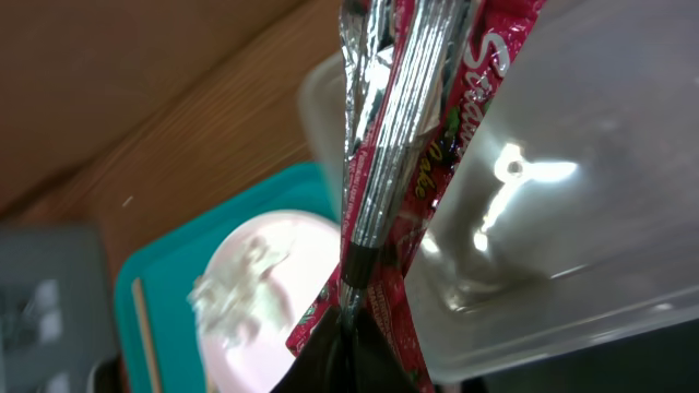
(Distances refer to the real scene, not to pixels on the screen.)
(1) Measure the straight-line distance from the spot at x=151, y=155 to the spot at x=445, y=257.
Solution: 34.6 cm
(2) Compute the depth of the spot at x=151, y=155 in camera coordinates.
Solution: 41.0 cm
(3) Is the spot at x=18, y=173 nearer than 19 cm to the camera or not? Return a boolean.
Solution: False
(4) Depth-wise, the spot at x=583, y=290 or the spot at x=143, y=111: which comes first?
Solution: The spot at x=583, y=290
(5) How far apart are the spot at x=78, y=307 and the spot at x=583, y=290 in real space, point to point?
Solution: 49.0 cm
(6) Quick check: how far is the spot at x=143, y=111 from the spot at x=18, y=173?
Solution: 17.3 cm
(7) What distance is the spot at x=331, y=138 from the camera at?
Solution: 21.3 cm
